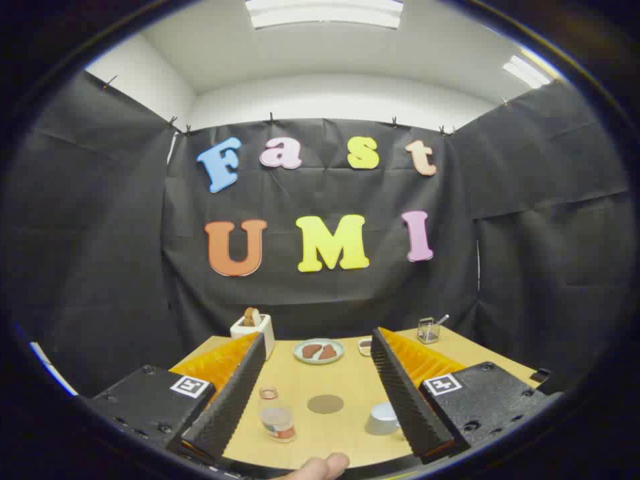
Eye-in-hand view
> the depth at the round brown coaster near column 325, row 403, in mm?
420 millimeters
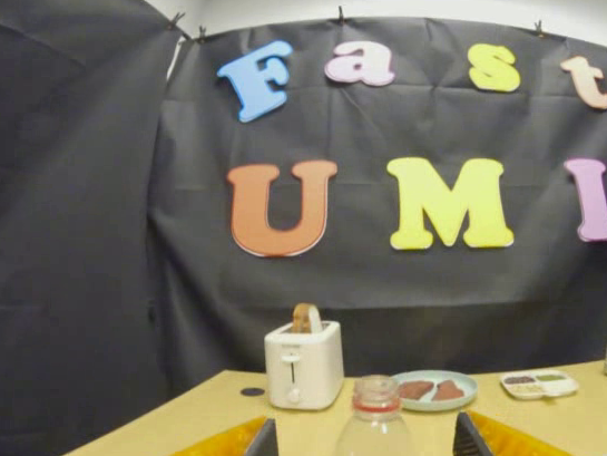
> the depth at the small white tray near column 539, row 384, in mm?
567 millimeters
